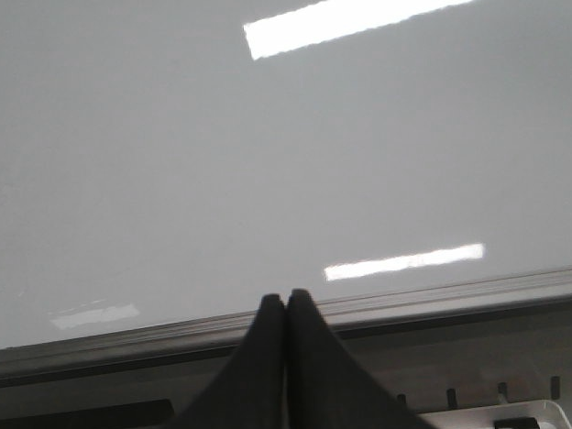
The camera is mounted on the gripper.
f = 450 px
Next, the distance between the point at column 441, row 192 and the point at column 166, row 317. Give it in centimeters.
21.5

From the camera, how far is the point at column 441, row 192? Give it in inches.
12.1

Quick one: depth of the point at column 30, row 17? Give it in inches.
15.6

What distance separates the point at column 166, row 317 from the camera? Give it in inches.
13.0

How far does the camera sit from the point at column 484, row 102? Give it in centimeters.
31.2

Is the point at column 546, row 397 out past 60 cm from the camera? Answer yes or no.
No.

